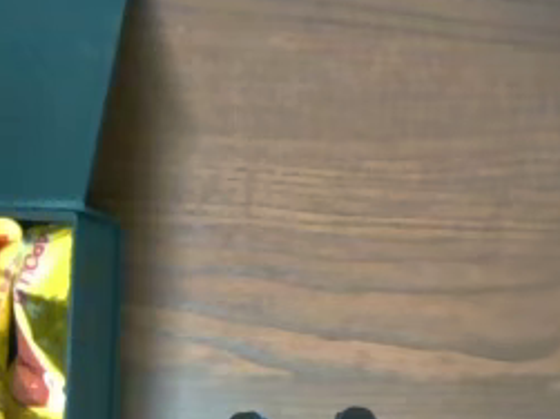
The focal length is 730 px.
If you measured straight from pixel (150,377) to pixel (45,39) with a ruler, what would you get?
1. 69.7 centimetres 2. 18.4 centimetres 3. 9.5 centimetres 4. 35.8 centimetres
2
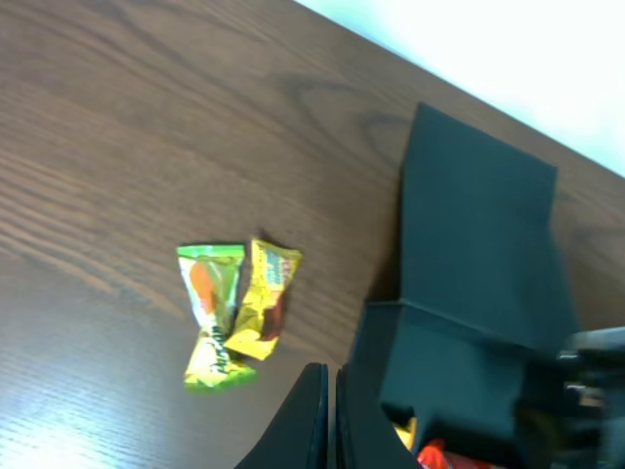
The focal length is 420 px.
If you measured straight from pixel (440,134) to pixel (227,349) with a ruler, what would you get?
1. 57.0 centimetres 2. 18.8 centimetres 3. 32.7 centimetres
3
